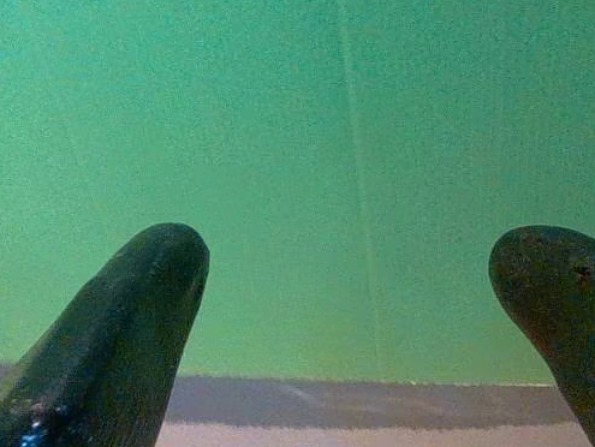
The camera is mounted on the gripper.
How far is the spot at column 427, row 323 away from the spot at column 560, row 220? Report lengths in m. Reply in plain English.
Looks like 0.073 m.
Verify: the spot at column 148, row 293 has smaller depth from the camera than the spot at column 504, row 202.
Yes.
Estimate the true distance between the spot at column 397, row 132 and the spot at column 148, row 293. Report lengths in m. Reply in plain English.
It's about 0.129 m.
Distance of the spot at column 77, row 374 from the lens? Report lengths in m. Reply in plain English.
Looks like 0.060 m.
What's the distance to the spot at column 560, row 220 from the camera position? Report lengths in m. Reply in plain English.
Looks like 0.180 m.
Could you estimate how far the spot at column 427, row 323 is from the camera? Report lengths in m. Reply in plain English.
The depth is 0.218 m.
